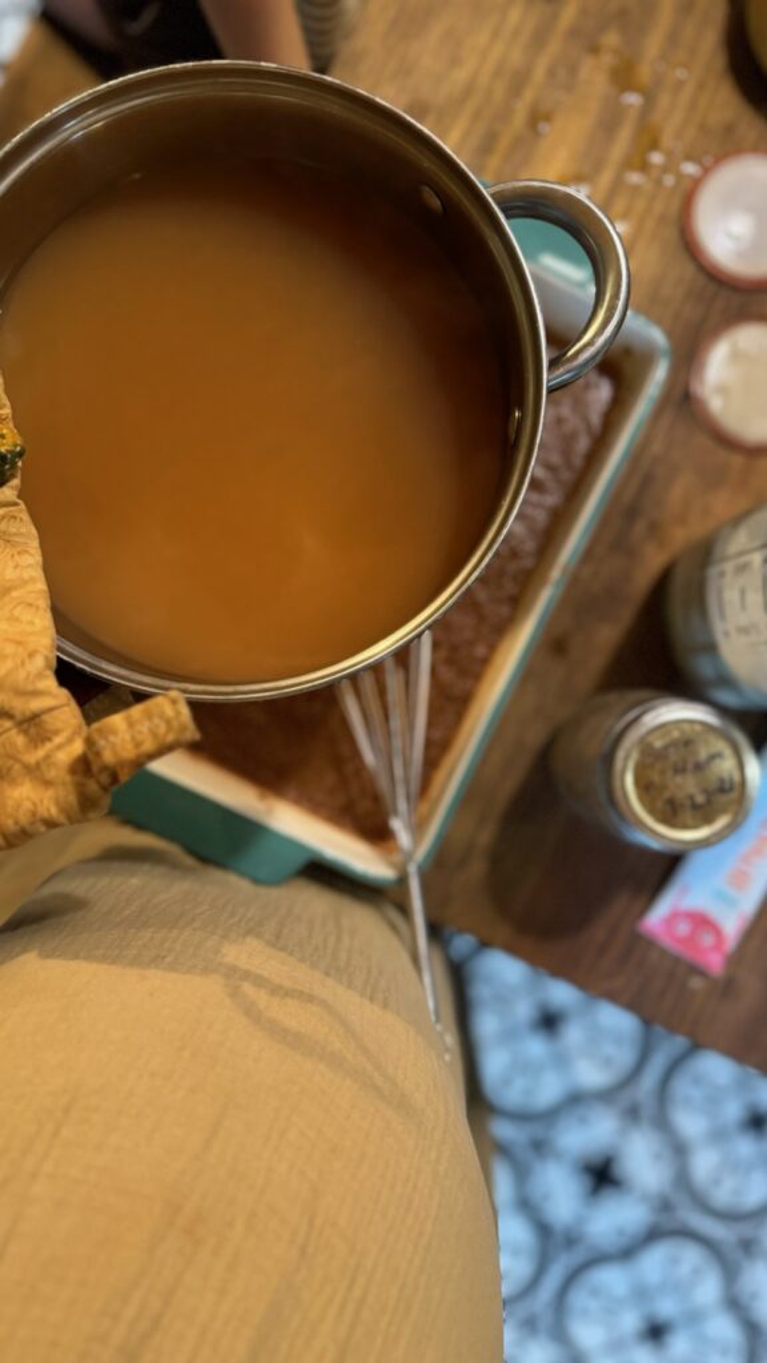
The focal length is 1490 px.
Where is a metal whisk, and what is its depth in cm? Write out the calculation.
Position in the image: (398, 768)
Opposite edges: (385, 659), (442, 1032)
Apparent size = √((442 − 385)² + (1032 − 659)²) = 377 px
Real size ≈ 19.3 cm
Distance = focal length × real size / apparent size = 1490 × 19.3 / 377 = 76.3 cm
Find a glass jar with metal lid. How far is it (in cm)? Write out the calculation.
Position in the image: (657, 768)
Opposite edges: (553, 743), (755, 795)
Apparent size = √((755 − 553)² + (795 − 743)²) = 209 px
Real size ≈ 10.3 cm
Distance = focal length × real size / apparent size = 1490 × 10.3 / 209 = 73.4 cm
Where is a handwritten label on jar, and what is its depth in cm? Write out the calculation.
Position in the image: (686, 778)
Opposite edges: (629, 768), (743, 787)
Apparent size = √((743 − 629)² + (787 − 768)²) = 116 px
Real size ≈ 5.7 cm
Distance = focal length × real size / apparent size = 1490 × 5.7 / 116 = 73.2 cm
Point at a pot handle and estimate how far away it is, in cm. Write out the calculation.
Position in the image: (597, 253)
Opposite edges: (547, 180), (602, 354)
Apparent size = √((602 − 547)² + (354 − 180)²) = 182 px
Real size ≈ 7.1 cm
Distance = focal length × real size / apparent size = 1490 × 7.1 / 182 = 58.1 cm
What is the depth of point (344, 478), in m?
0.608
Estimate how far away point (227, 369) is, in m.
0.611
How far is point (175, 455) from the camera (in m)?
0.610
